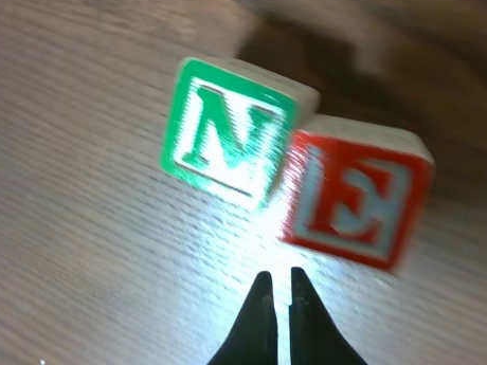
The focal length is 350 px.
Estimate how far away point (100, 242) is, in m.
0.141
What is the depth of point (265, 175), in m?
0.081
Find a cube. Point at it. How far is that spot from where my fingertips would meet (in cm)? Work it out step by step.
Where the fingertips would meet: at (271, 298), depth ~ 9.5 cm
Cube: at (240, 107), depth ~ 7.8 cm
Ahead = object depth - fingertip depth = 7.8 - 9.5 = -1.7 cm
Right of the fingertips ~ -0.7 cm
Down from the fingertips ~ -5.0 cm
Total distance = sqrt(ahead**2 + right**2 + down**2) = sqrt((-1.7)**2 + (-0.7)**2 + (-5.0)**2) = 5.3 cm
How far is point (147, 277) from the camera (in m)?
0.140
